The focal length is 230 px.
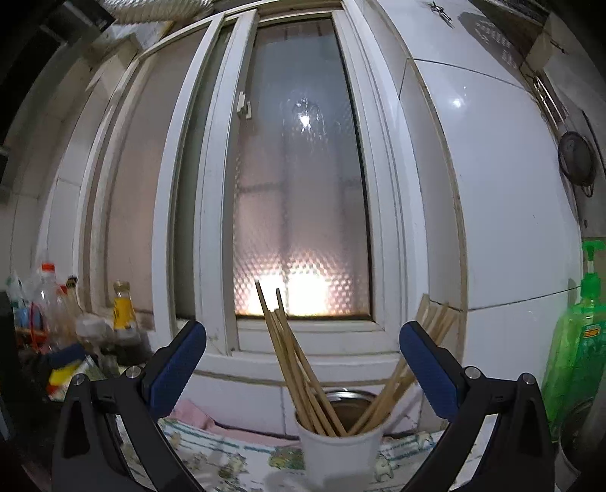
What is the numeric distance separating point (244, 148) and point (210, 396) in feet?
1.53

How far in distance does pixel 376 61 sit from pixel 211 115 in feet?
1.12

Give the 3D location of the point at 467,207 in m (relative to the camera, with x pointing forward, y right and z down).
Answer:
(0.192, 0.168, -0.049)

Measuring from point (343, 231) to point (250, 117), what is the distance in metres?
0.30

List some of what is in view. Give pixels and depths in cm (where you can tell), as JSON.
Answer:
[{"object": "green soap bottle", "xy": [580, 341]}, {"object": "white cup", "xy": [339, 452], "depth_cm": 14.5}]

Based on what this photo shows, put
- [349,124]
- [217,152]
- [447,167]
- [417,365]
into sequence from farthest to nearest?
[349,124], [217,152], [447,167], [417,365]

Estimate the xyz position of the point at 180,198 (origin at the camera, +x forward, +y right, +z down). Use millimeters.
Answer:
(387, -231, -107)

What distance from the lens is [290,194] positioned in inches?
16.22

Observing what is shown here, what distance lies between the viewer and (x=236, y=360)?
0.32m

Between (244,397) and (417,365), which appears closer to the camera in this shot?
(417,365)

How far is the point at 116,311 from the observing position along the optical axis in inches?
11.35

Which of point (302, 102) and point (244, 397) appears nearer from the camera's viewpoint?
point (244, 397)

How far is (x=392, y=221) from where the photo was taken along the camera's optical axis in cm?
35.8

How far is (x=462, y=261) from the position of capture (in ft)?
0.63

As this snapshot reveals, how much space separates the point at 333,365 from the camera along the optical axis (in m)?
0.30

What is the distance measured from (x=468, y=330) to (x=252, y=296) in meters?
0.35

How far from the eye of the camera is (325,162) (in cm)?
40.6

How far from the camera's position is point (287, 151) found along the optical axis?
1.370ft
